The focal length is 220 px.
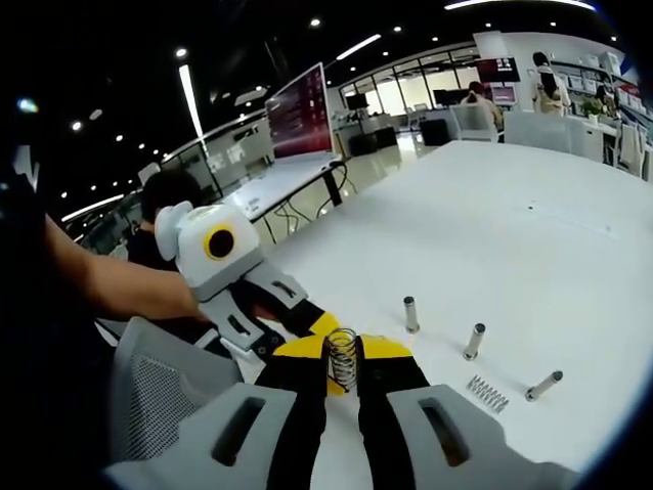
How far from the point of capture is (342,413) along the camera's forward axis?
0.177m

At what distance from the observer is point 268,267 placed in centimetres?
19.2

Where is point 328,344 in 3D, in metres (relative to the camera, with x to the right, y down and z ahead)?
(0.000, 0.050, 0.102)

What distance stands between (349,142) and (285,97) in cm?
476.4

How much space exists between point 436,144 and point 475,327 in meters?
4.561

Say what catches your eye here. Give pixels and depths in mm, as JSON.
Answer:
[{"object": "spring", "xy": [342, 360], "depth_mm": 109}]

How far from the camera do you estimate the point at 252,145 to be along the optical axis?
479.3 cm

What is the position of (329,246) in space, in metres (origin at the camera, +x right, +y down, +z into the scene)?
(0.006, 0.002, 0.467)

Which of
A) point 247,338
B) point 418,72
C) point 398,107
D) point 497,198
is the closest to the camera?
point 247,338

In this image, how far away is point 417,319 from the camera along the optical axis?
0.244 m

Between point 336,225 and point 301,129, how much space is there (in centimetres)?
27.9

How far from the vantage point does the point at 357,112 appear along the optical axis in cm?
460.6

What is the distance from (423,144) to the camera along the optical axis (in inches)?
152.74

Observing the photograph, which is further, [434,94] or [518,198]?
[434,94]

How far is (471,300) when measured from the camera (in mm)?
228

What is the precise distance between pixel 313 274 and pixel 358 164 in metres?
4.104

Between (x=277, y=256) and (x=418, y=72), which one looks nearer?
(x=277, y=256)

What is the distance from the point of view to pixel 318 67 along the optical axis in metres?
0.373
